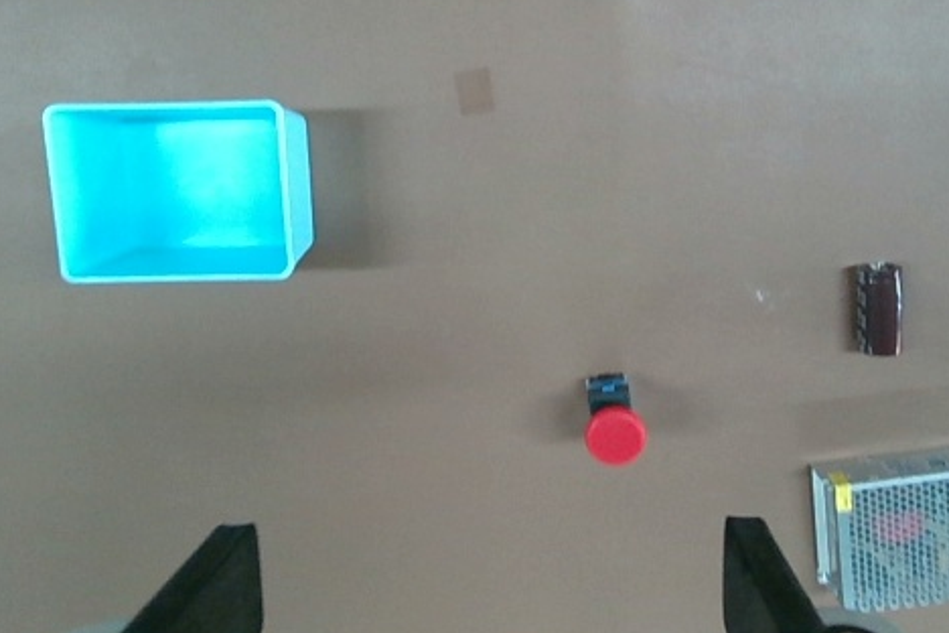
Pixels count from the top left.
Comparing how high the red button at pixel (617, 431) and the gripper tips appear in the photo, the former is higher.
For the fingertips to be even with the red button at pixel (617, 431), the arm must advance 32.7 cm.
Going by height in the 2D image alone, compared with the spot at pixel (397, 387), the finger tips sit lower.
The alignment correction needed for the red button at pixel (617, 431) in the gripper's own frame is 5.5 cm right and 8.6 cm down.
